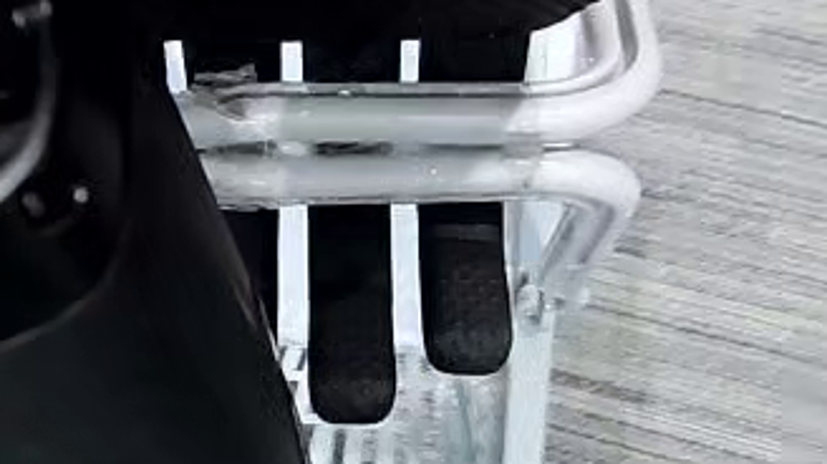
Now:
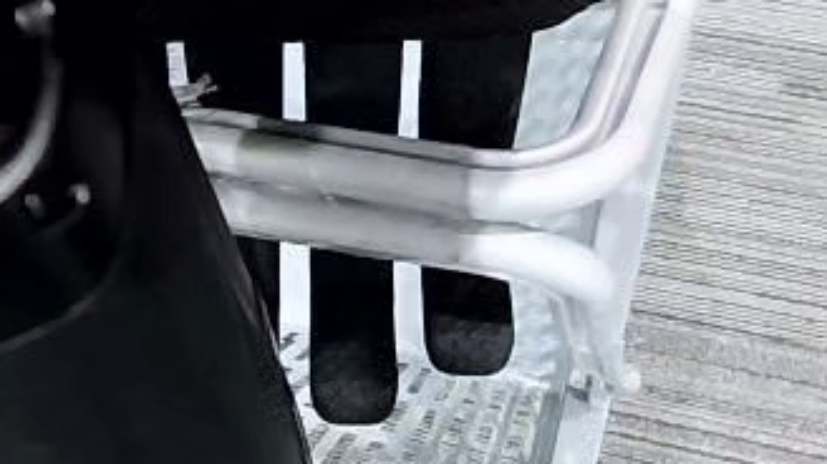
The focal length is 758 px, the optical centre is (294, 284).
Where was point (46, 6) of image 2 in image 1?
on the gripper
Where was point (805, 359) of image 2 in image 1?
out of view
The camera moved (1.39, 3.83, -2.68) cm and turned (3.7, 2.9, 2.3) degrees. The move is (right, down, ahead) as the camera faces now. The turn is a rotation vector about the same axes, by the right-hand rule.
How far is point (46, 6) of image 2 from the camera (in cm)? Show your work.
Match in image 1: it moves with the camera, so can't triangulate
Estimated depth: about 5.1 cm
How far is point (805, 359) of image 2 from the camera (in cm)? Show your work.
Match in image 1: out of view, so can't triangulate
Estimated depth: about 58.0 cm
